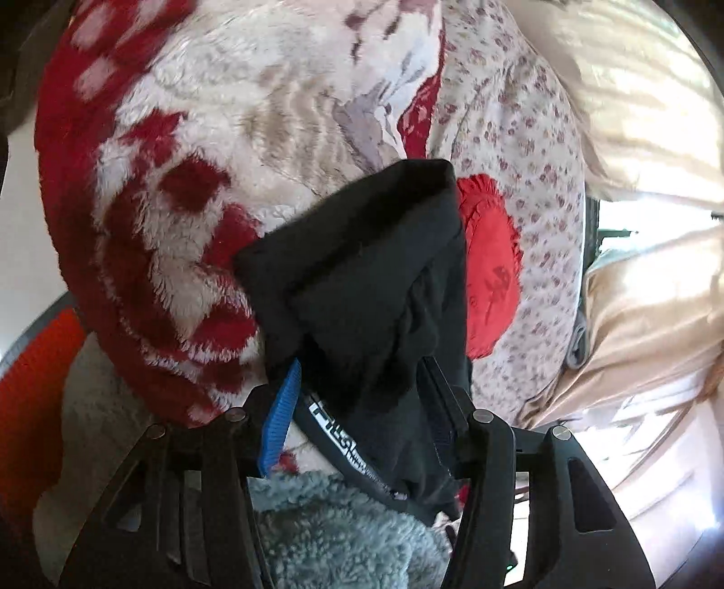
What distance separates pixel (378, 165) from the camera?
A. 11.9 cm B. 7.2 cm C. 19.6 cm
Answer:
C. 19.6 cm
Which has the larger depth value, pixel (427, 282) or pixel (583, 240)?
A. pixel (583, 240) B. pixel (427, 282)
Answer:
A. pixel (583, 240)
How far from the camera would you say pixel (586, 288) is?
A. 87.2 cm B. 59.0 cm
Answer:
A. 87.2 cm
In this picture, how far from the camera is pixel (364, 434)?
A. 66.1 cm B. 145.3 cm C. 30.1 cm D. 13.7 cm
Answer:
D. 13.7 cm
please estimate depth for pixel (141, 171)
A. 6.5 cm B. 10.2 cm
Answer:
A. 6.5 cm
